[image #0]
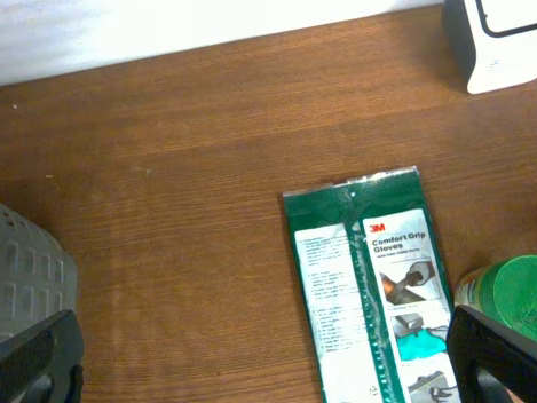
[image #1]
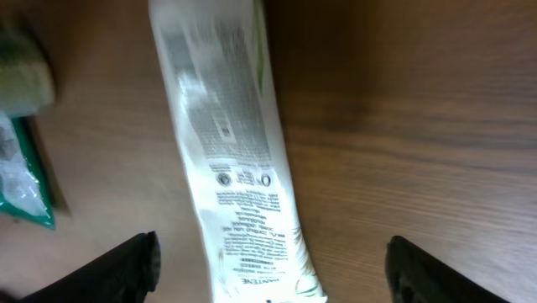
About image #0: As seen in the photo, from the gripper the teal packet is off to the right.
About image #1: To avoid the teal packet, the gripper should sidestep right.
